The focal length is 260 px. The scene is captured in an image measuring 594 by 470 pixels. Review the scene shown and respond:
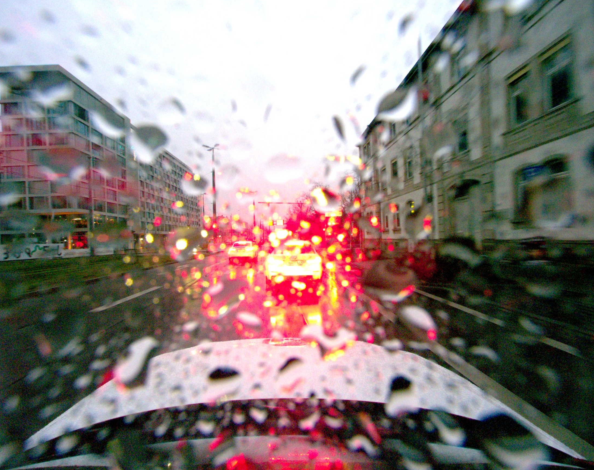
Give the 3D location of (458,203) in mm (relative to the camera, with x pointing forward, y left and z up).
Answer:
(15587, -9091, 1734)

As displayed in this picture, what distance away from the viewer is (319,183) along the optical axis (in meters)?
28.8

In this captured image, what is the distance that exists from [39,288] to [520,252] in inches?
572

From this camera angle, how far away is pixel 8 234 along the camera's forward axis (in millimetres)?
52157

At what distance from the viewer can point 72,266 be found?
60.7ft

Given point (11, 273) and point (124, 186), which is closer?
point (11, 273)

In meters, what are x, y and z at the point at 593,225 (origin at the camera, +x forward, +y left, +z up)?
(8.73, -9.06, 0.28)

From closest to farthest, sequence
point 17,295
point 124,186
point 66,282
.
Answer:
1. point 17,295
2. point 66,282
3. point 124,186

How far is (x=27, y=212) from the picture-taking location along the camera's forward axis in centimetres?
4851

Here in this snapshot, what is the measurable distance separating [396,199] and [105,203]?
63921mm

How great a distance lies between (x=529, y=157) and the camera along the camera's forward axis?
10726mm

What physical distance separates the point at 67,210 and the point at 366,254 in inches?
2319

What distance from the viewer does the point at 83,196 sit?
169ft

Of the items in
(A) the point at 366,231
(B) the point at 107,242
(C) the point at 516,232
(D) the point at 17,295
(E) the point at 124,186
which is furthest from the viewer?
(E) the point at 124,186

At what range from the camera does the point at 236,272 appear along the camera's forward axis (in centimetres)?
1719

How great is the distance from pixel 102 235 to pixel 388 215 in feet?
177

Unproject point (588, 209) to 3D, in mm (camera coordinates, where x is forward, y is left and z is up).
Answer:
(8843, -9036, 761)

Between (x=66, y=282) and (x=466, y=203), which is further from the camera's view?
(x=466, y=203)

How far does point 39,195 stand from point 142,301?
63.8m

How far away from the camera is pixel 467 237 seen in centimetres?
1501

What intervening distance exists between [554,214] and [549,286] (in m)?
4.34

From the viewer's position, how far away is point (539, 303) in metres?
5.89

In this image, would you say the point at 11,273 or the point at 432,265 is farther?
the point at 11,273
